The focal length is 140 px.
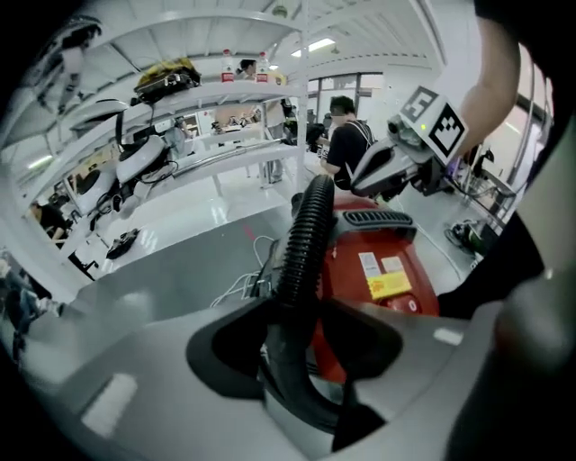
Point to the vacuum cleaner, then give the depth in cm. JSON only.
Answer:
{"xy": [387, 271], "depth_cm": 14.3}

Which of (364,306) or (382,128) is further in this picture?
(382,128)

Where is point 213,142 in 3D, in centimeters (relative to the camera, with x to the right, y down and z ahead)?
(-69.5, -77.8, 99.5)

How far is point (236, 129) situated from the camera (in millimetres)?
1159

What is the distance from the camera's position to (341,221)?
0.15 metres

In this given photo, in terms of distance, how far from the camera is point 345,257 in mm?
159

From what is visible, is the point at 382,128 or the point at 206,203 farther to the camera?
the point at 382,128

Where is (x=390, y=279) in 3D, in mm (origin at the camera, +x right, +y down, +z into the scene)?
(118, 60, 136)

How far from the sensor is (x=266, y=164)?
1.35m

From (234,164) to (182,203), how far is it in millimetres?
1030

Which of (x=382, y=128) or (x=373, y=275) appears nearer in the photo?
(x=373, y=275)

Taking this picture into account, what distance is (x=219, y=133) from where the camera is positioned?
3.304 ft

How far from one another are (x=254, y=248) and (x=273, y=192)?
0.80 metres

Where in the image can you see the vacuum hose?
[306, 237]

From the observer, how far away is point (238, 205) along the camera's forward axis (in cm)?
114.6

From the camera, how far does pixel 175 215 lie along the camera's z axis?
104.5 centimetres

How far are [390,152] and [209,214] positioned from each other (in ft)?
4.02

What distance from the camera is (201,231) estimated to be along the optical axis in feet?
2.92

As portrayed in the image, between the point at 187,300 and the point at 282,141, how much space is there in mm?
1146
